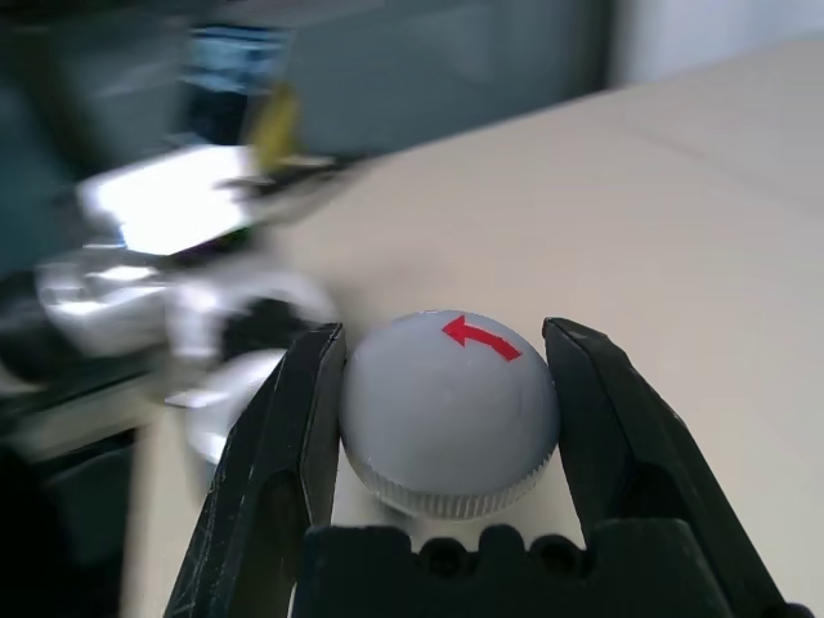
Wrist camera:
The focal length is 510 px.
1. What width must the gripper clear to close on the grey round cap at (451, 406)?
About 47 millimetres
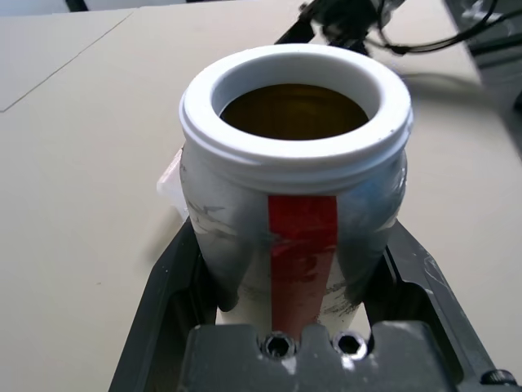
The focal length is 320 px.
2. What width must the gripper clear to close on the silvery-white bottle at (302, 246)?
About 49 millimetres
